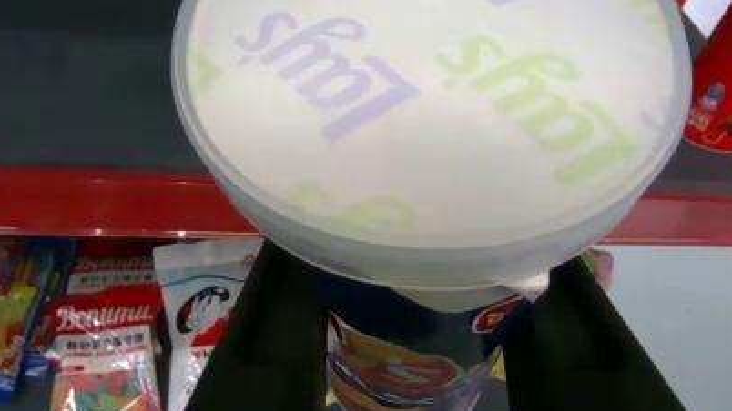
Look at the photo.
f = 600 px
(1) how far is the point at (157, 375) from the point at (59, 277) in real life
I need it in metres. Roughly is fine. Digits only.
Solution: 0.19
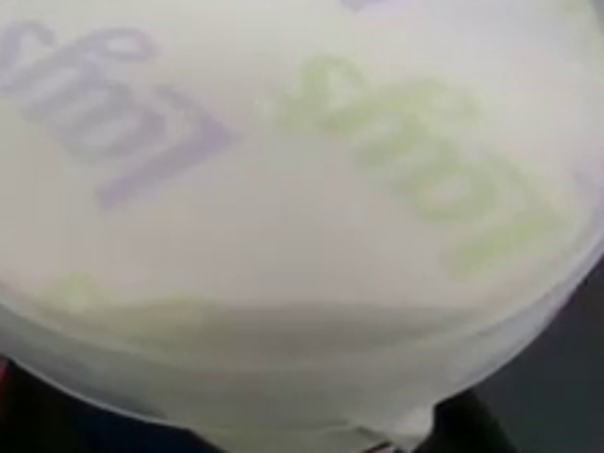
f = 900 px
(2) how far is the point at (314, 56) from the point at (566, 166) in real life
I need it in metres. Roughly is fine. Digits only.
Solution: 0.02
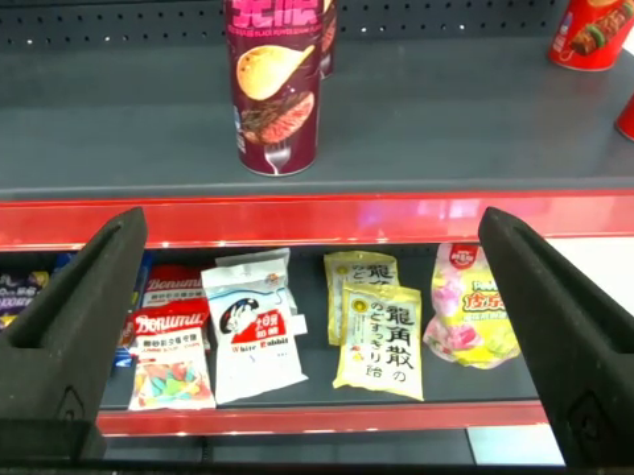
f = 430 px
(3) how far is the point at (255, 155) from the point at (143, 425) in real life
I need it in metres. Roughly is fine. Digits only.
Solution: 0.50
